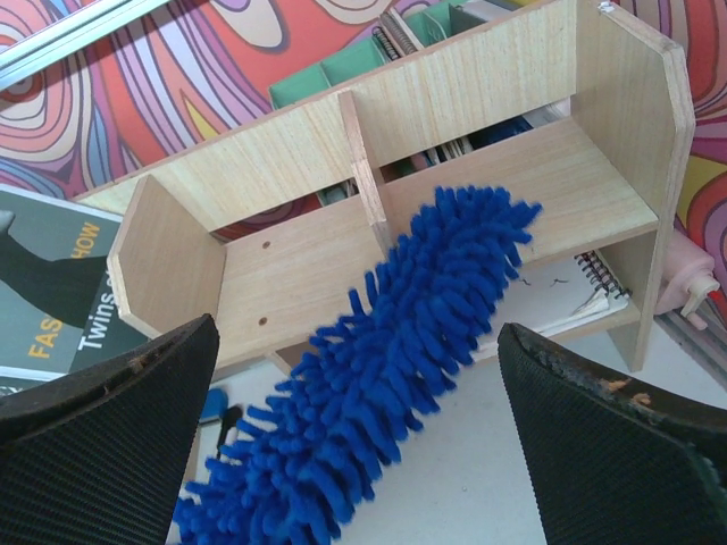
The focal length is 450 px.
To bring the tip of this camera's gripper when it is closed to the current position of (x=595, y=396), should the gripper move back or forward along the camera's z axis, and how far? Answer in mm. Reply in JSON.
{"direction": "back", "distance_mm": 60}

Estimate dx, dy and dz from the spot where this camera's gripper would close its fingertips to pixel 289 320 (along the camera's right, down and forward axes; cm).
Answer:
(-6.0, 1.9, 23.1)

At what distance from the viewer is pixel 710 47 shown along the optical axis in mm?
374

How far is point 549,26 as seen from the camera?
33.9 cm

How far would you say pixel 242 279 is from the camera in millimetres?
436

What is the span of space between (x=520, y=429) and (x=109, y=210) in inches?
16.21

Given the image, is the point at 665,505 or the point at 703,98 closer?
the point at 665,505

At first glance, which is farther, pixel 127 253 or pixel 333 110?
pixel 333 110

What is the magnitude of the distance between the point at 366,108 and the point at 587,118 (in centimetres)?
18.7

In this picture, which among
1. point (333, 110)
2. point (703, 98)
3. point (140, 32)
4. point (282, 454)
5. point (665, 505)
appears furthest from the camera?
point (140, 32)

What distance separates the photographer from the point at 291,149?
1.285 feet

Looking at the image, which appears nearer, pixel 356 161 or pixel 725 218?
pixel 356 161

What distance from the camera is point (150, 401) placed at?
0.337 ft

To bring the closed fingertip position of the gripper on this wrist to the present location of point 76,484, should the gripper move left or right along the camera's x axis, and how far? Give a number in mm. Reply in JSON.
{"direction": "left", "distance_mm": 48}

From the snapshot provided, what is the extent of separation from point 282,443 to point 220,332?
0.204m

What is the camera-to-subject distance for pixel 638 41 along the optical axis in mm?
270

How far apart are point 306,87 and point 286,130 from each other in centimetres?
30.4

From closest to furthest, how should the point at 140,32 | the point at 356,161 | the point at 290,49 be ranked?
the point at 356,161
the point at 140,32
the point at 290,49

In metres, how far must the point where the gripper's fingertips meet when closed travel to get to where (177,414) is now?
0.060

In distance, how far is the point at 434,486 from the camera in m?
0.496

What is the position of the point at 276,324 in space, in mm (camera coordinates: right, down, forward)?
(-73, 40, 384)

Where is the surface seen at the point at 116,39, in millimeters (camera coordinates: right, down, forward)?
(-310, -300, 561)

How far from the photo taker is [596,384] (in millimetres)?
91

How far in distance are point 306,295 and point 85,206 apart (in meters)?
0.218

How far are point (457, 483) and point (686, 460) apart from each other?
474mm

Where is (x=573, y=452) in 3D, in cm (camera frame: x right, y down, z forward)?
(4.6, 3.9, 9.8)

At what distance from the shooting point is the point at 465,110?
384mm
